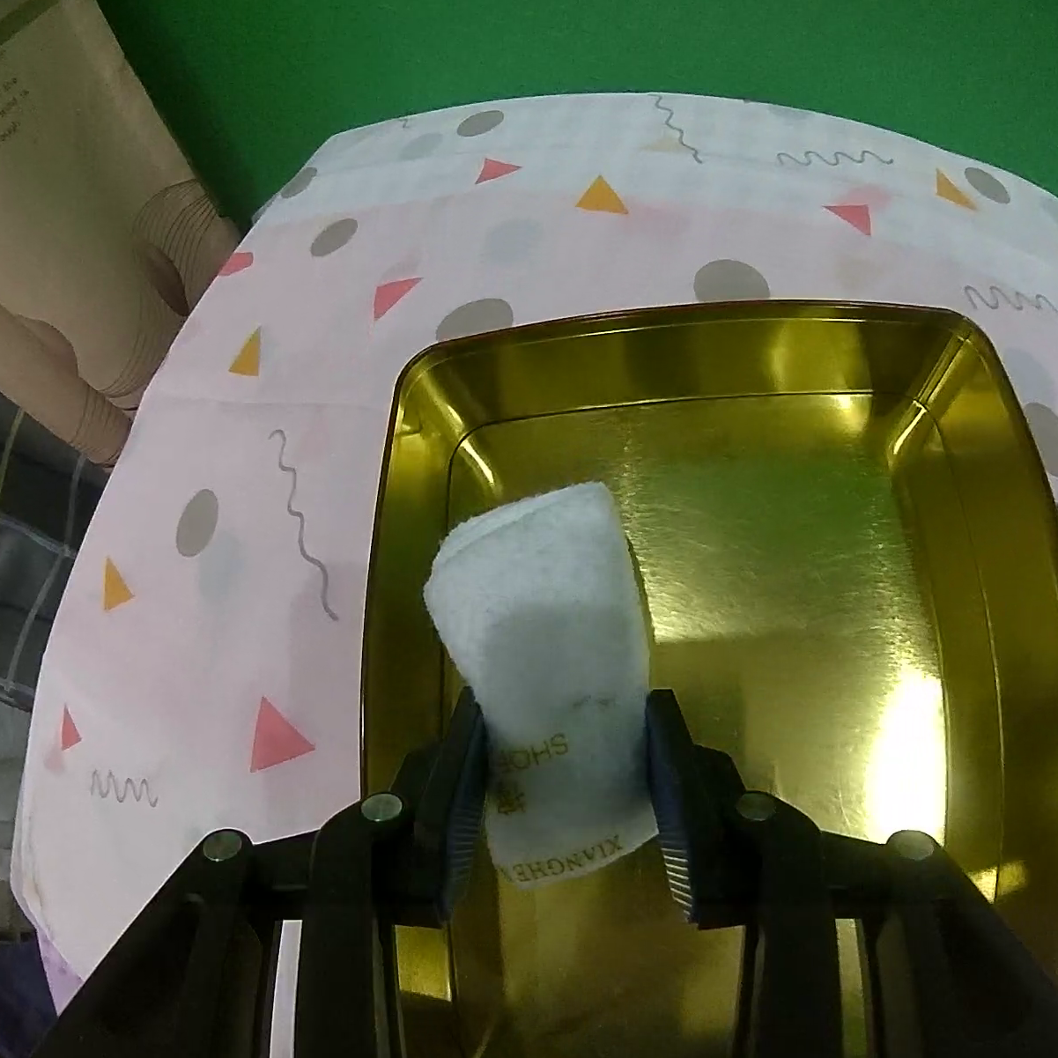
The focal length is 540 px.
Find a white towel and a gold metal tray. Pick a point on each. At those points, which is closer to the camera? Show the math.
White towel: at (531, 589), depth ≈ 11.0 cm
Gold metal tray: at (830, 486), depth ≈ 15.7 cm
Compare the depths: 11.0 < 15.7
Closer to the camera: white towel
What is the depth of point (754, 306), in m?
0.129
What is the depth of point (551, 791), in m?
0.099
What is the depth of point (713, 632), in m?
0.152
